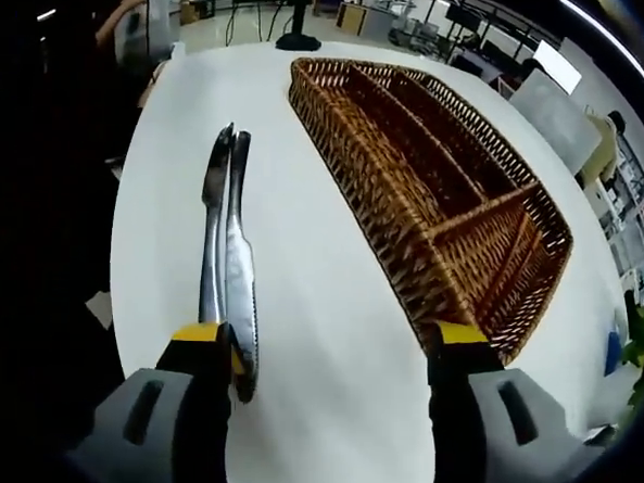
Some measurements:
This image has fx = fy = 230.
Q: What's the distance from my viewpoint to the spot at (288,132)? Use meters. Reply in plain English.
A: The depth is 0.215 m.
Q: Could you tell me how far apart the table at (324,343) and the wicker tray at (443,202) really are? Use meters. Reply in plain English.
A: I'd say 0.157 m.
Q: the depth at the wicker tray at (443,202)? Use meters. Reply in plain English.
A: Its depth is about 0.187 m.
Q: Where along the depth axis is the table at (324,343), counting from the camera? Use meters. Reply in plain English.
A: The camera is 0.131 m from the table at (324,343).
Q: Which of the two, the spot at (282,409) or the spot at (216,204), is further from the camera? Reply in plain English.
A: It would be the spot at (216,204).
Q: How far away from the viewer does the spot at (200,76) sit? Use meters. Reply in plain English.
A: Estimated at 0.267 m.
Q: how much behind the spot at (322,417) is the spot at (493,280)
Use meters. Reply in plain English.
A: 0.057 m behind.
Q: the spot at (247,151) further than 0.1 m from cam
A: Yes
